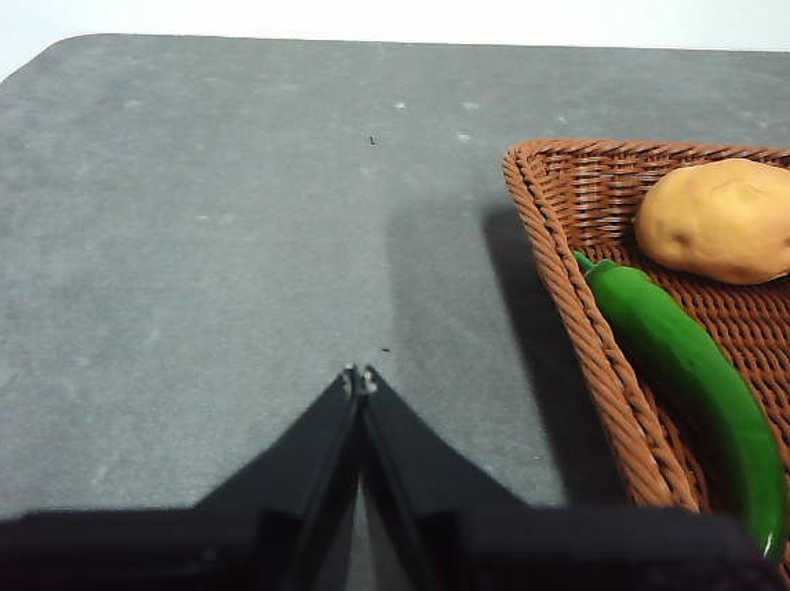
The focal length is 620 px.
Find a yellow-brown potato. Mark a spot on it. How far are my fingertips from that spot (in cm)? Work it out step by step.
Where the fingertips would meet: at (358, 387), depth ≈ 13.3 cm
Yellow-brown potato: at (718, 219), depth ≈ 30.5 cm
Forward = object depth − fingertip depth = 30.5 − 13.3 = 17.2 cm
Right of the fingertips ≈ 17.5 cm
Down from the fingertips ≈ -4.7 cm
Straight-line distance = √(forward² + right² + down²) = √(17.2² + 17.5² + (-4.7)²) = 25.0 cm
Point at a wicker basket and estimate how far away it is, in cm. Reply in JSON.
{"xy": [570, 276], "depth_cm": 25.8}
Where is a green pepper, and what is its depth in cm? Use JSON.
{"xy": [692, 371], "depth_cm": 24.6}
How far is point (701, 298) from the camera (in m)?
0.325
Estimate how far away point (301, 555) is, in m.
0.073
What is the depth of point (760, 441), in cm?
22.1
